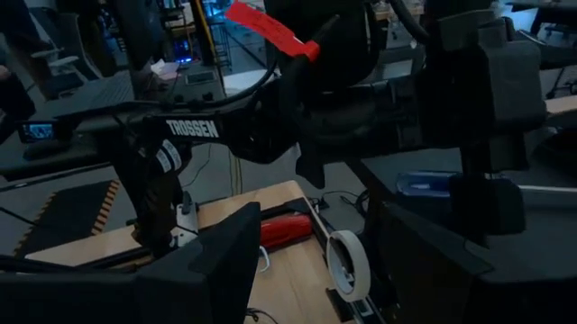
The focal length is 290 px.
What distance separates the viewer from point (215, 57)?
1238 millimetres

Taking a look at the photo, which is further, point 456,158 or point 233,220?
point 456,158

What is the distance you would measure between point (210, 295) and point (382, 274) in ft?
1.567

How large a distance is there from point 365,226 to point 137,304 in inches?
19.38

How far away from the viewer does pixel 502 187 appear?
193 millimetres

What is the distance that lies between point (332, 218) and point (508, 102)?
5.664ft

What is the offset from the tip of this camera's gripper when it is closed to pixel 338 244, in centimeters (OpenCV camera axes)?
(6.0, 10.1, 31.9)

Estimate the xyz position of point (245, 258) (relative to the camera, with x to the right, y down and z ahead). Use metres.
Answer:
(-0.013, 0.028, 0.085)

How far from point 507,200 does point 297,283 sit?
51.6cm

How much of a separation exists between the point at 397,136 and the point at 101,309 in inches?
7.83

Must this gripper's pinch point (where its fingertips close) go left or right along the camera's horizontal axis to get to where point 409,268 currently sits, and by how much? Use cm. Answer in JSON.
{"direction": "right", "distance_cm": 2.3}

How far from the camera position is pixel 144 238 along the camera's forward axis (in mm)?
609

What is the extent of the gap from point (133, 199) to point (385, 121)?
1028 mm

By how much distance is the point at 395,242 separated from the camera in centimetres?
8.9

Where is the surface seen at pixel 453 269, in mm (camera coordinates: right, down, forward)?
(35, 23, 62)

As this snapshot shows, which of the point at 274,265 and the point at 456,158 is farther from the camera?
the point at 274,265

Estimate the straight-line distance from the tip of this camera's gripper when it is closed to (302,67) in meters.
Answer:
0.117

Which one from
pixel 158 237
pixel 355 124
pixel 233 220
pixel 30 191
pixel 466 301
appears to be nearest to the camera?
pixel 466 301

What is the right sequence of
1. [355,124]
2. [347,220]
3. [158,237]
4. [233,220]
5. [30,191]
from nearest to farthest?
1. [233,220]
2. [355,124]
3. [158,237]
4. [347,220]
5. [30,191]

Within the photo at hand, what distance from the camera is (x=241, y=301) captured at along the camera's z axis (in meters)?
0.082

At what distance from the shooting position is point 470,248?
0.069 metres

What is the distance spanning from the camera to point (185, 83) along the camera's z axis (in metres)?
1.119

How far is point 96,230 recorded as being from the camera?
186.6 cm

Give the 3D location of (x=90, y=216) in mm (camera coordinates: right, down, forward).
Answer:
(-1354, 364, 1953)

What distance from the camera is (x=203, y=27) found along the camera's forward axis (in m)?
1.115

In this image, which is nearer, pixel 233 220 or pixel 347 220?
pixel 233 220

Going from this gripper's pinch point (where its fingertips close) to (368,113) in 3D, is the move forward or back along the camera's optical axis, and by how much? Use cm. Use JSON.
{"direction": "forward", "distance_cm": 9.7}
